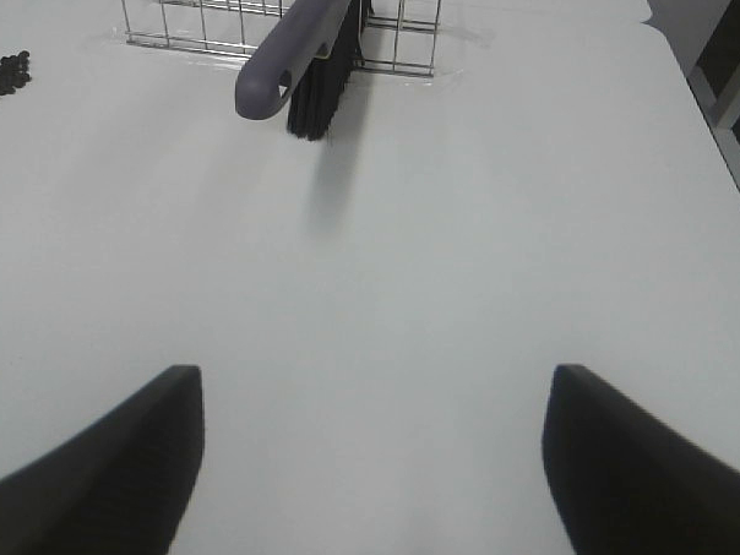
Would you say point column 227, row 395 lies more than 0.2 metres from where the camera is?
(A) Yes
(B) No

A

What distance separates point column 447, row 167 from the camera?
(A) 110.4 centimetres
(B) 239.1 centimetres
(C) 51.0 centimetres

C

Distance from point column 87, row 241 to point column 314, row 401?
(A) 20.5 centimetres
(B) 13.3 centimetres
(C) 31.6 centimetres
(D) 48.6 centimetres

A

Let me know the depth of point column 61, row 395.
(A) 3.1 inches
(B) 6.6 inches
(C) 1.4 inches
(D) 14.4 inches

D

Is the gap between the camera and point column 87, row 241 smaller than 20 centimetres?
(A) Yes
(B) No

B

